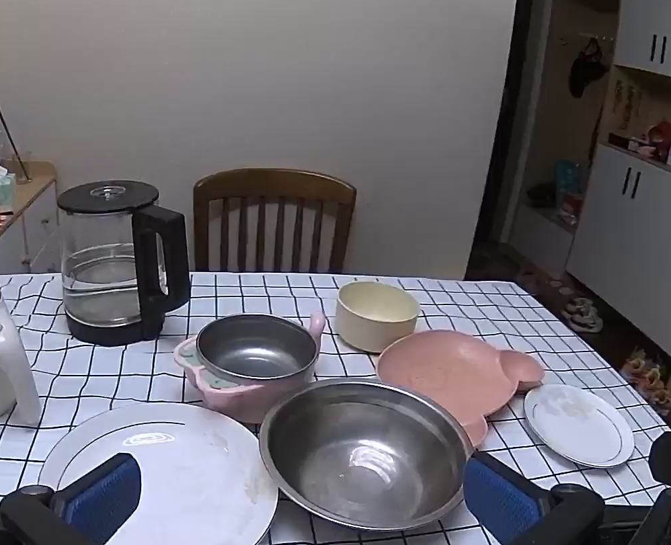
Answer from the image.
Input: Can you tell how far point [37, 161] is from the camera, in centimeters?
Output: Roughly 116.5 centimeters.
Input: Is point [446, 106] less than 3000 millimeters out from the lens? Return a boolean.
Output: True
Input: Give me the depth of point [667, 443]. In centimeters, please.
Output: Roughly 15.0 centimeters.
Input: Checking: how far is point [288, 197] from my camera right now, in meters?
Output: Roughly 1.395 meters.
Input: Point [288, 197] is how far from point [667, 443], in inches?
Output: Roughly 51.1 inches.
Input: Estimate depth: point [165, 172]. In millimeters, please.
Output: Roughly 1299 millimeters.
